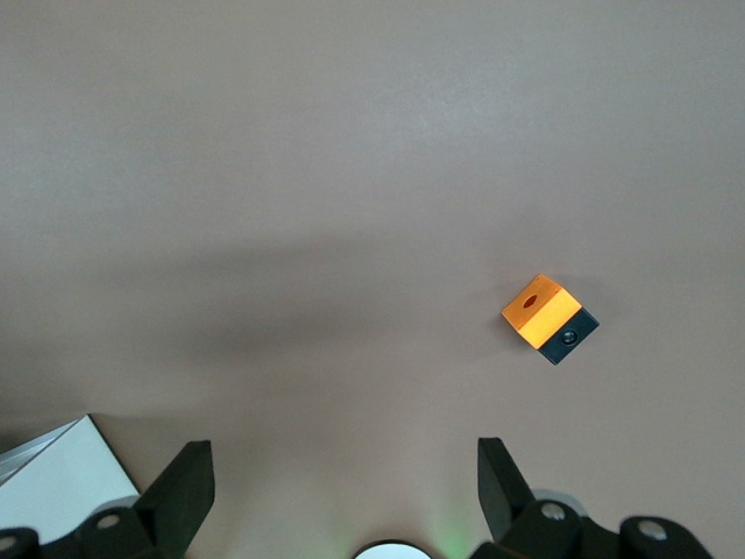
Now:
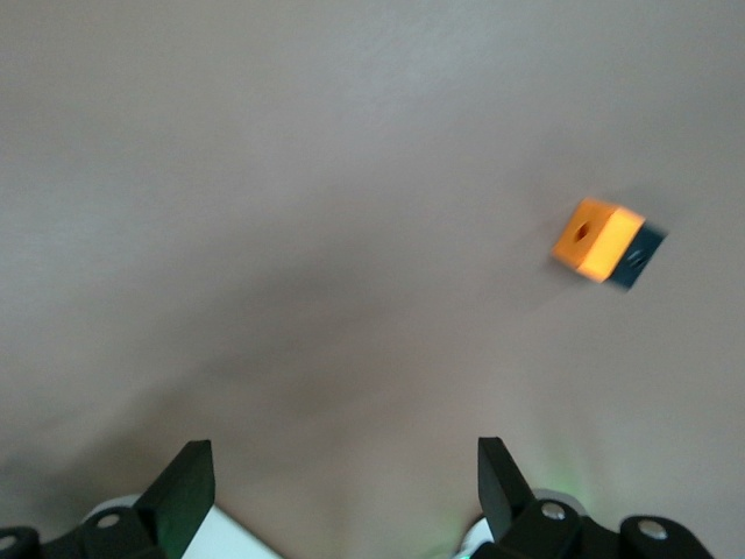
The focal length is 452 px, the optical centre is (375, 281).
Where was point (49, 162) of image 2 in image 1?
[77, 97]
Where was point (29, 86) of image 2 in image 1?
[83, 27]
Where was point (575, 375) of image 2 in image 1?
[493, 431]
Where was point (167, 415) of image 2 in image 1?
[106, 360]
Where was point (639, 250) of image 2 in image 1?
[572, 331]
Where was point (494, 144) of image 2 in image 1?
[475, 203]
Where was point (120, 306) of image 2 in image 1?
[97, 246]
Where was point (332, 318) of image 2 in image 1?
[289, 314]
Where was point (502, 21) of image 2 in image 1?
[509, 103]
